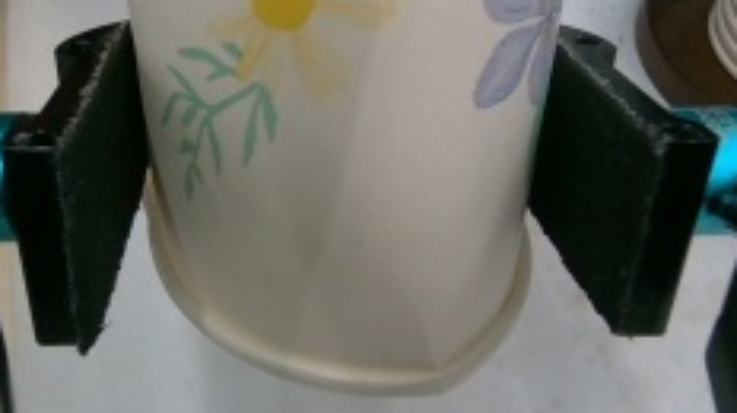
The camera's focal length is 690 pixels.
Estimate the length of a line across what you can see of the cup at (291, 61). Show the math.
Actual size ≈ 5.3 cm
Opposite edges: (138, 61), (551, 61)
Size in the image = 551 − 138 = 413 px
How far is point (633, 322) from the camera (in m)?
0.084
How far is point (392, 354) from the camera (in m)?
0.093
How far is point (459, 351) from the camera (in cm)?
9.7
